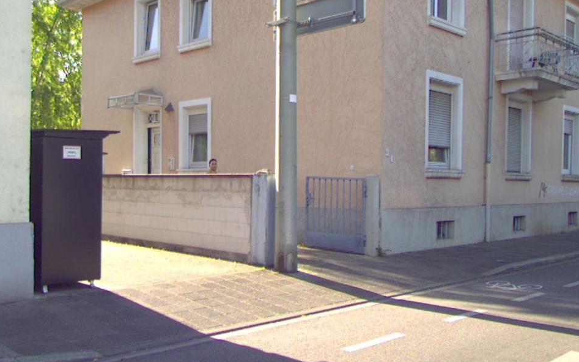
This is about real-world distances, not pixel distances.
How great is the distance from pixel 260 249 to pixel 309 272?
0.91m

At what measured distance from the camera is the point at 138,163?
59.3 ft

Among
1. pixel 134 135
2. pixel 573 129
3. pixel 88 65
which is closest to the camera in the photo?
pixel 134 135

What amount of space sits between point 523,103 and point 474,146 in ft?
11.8

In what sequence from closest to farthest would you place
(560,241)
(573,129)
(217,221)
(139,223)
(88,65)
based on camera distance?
(217,221), (139,223), (560,241), (88,65), (573,129)

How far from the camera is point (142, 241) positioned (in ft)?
39.9

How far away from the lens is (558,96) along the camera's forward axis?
19784 millimetres

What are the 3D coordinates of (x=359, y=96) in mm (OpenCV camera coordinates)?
(1395, -1670, 13006)

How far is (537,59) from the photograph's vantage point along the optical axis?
1849 centimetres

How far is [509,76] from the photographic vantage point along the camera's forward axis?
16862 mm

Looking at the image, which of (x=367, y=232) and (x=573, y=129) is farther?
(x=573, y=129)

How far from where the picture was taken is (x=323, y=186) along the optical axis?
1360 centimetres

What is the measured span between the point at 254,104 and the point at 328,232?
372cm

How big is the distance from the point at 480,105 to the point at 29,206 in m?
11.9

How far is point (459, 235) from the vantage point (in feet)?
49.1

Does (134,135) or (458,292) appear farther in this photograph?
(134,135)

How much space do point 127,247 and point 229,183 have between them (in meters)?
2.49

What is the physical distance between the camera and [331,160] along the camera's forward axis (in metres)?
13.5

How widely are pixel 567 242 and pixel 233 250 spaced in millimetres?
9533

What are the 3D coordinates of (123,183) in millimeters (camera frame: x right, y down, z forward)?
(-3553, 63, 12640)

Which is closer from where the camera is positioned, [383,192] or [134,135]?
[383,192]

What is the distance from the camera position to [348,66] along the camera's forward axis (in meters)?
13.2

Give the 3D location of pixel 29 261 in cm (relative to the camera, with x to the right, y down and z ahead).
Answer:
(-304, 92, 673)
